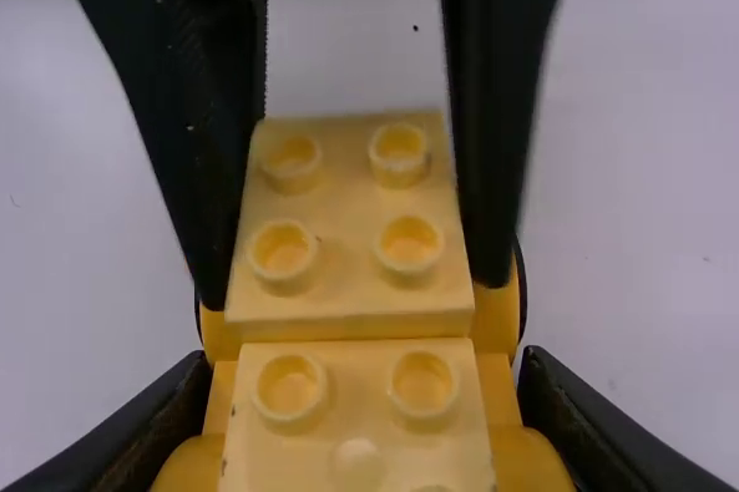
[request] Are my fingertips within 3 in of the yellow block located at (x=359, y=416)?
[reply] yep
